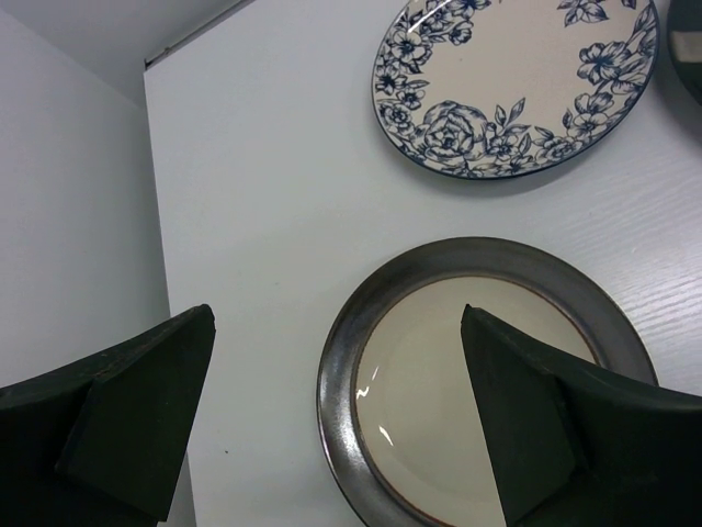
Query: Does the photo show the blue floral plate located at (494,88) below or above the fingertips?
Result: above
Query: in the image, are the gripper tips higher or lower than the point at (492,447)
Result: higher
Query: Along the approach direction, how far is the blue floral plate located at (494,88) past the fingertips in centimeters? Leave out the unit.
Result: 25.9
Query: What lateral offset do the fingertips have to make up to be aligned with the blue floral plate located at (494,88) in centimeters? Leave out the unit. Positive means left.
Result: -12.5
